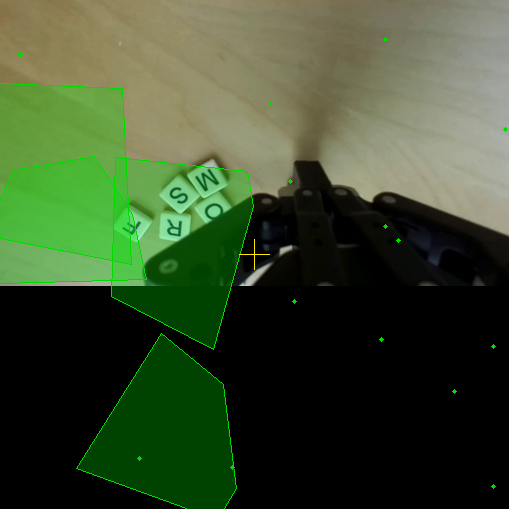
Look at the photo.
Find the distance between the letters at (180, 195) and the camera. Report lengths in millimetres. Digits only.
175

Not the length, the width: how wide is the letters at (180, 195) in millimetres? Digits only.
19

